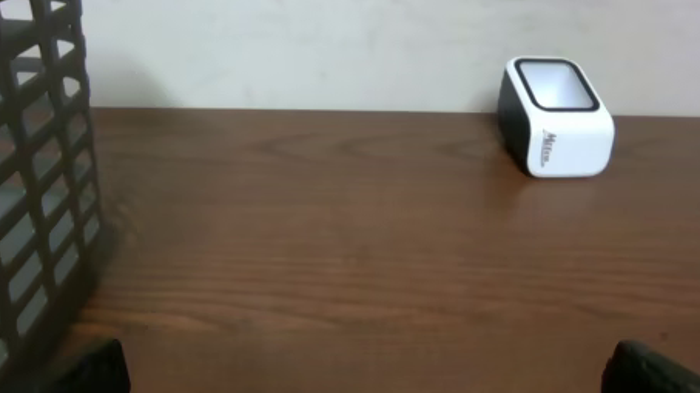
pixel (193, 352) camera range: 307 millimeters
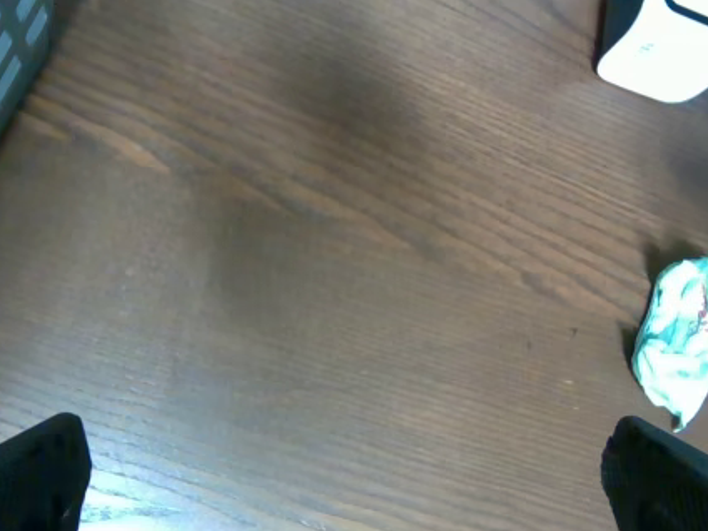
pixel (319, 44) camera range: 372 millimeters
